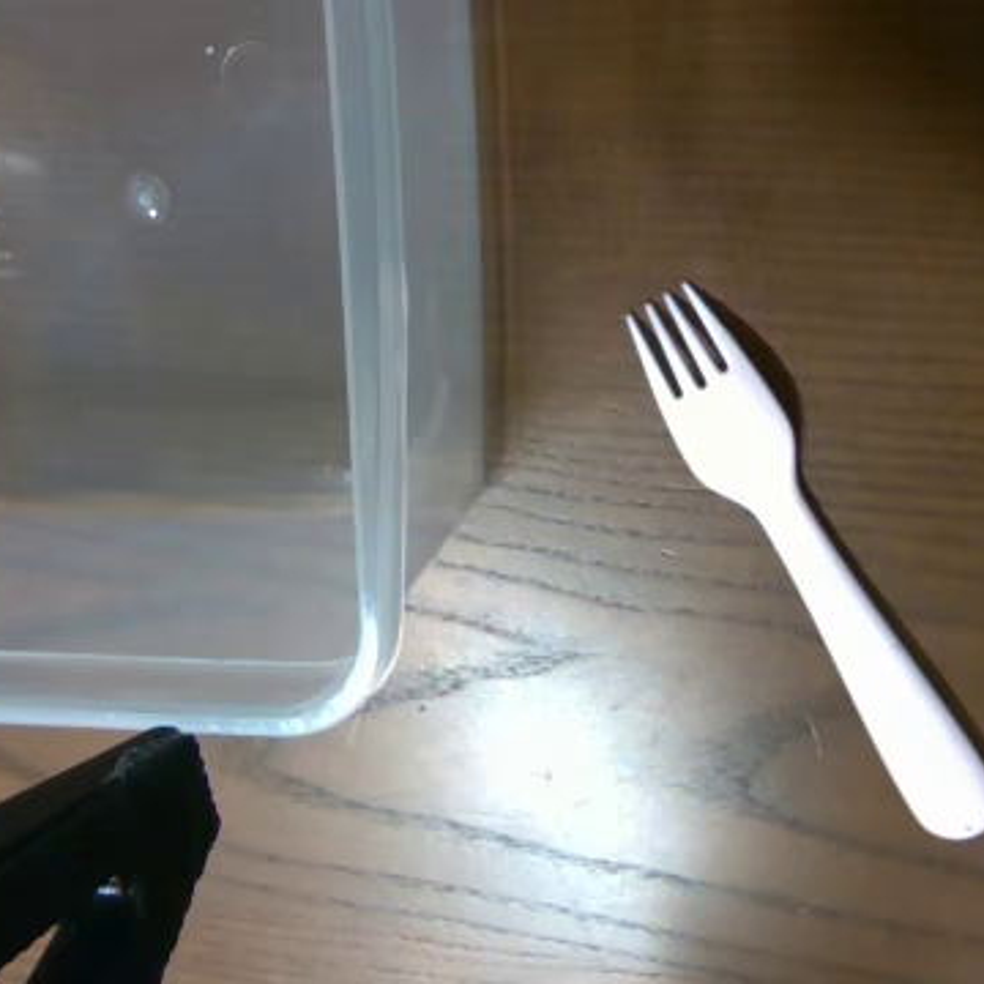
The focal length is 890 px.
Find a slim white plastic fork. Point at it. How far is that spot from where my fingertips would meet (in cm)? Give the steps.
Where the fingertips would meet: at (607, 814), depth ≈ 9.5 cm
Slim white plastic fork: at (722, 414), depth ≈ 21.2 cm
Ahead = object depth − fingertip depth = 21.2 − 9.5 = 11.7 cm
Right of the fingertips ≈ 2.7 cm
Down from the fingertips ≈ -5.3 cm
Distance = √(ahead² + right² + down²) = √(11.7² + 2.7² + (-5.3)²) = 13.1 cm
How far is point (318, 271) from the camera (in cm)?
22.1
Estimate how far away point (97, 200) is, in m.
0.23
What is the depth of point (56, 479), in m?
0.24
